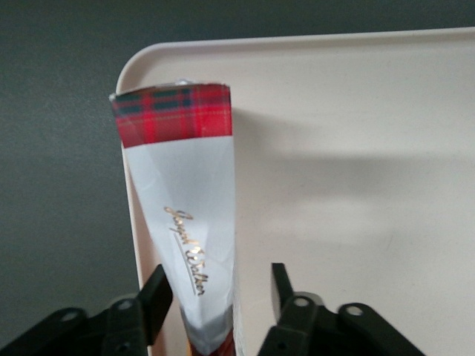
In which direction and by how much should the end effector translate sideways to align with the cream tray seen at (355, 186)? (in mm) Right by 94 mm
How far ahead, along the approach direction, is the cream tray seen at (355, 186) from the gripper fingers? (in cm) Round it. Around 5 cm
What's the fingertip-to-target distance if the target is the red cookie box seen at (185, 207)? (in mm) Around 82 mm
